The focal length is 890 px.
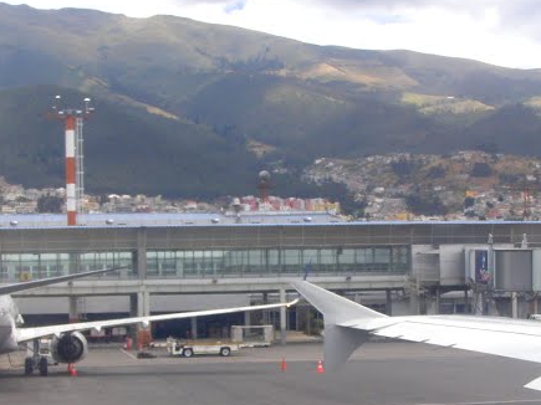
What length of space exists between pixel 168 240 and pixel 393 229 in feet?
47.3

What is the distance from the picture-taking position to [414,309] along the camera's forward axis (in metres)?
55.9

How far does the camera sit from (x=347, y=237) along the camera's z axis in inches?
2252

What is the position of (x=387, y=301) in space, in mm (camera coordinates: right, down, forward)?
(7884, 6673, 59778)

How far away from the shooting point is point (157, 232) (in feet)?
182

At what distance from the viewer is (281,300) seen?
2169 inches

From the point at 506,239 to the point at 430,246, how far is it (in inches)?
195

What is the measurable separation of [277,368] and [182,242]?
18.2 meters

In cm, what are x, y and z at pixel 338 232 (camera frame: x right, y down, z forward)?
(440, 197, 5715)

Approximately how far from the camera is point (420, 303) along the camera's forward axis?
5644 cm

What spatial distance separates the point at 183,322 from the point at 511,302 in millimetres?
21910

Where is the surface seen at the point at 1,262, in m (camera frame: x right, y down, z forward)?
(-16.59, 3.74, 55.30)

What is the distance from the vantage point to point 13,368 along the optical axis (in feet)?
134

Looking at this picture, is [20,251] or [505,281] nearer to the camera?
[505,281]

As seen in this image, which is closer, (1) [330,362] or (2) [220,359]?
(1) [330,362]

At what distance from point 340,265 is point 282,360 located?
680 inches

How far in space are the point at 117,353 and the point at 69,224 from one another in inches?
755

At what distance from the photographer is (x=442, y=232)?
5682cm

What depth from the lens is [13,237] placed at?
54.6 meters

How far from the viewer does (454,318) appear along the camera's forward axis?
16.6 meters

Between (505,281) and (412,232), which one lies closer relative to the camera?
(505,281)

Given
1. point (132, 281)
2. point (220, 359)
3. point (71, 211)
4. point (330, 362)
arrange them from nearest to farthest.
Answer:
point (330, 362) < point (220, 359) < point (132, 281) < point (71, 211)

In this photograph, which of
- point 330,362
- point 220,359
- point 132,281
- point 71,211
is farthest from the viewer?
point 71,211
